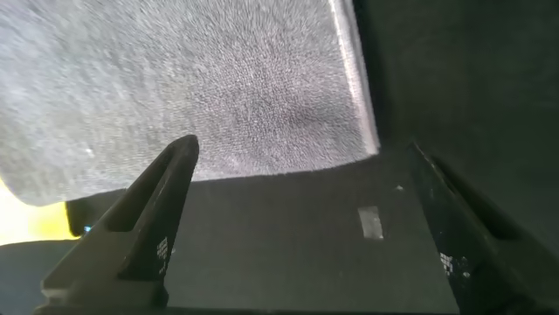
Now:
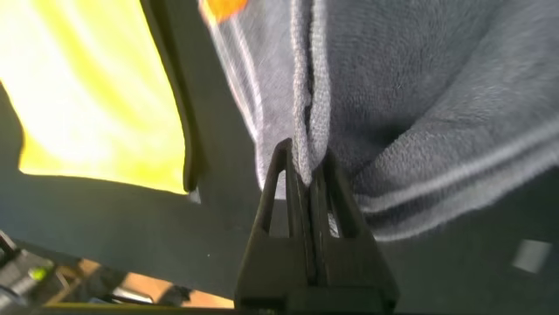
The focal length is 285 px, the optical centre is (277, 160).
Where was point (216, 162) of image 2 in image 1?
[94, 202]
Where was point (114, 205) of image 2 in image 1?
[50, 262]
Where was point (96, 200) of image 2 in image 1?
[36, 262]
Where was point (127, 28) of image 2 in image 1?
out of view
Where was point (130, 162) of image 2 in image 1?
[35, 220]
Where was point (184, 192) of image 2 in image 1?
[76, 237]
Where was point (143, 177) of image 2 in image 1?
[49, 231]
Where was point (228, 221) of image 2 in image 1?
hidden
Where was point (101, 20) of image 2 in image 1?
out of view
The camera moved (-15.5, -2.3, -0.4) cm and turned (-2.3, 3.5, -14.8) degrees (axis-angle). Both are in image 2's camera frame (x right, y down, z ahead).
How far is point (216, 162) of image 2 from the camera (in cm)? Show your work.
In image 1: (94, 202)
Lens distortion: small
Without the rotation = (94, 202) rotated by (2.3, -3.5, 14.8) degrees = (65, 140)
Shift in x = 65 - 216 = -151 px
Pixels from centre = 65 - 277 = -212 px
Depth = (focal length * move right - pixels from centre * move ahead) / shift = (285 * (-15.5) - (-212) * (-0.4)) / (-151) = (-4417.5 - 84.8) / (-151) = -4502.3 / (-151) = 29.8 cm
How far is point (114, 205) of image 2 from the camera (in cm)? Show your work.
In image 1: (50, 262)
Lens distortion: small
Without the rotation = (50, 262) rotated by (2.3, -3.5, 14.8) degrees = (4, 189)
Shift in x = 4 - 114 = -110 px
Pixels from centre = 4 - 277 = -273 px
Depth = (focal length * move right - pixels from centre * move ahead) / shift = (285 * (-15.5) - (-273) * (-0.4)) / (-110) = (-4417.5 - 109.2) / (-110) = -4526.7 / (-110) = 41.2 cm
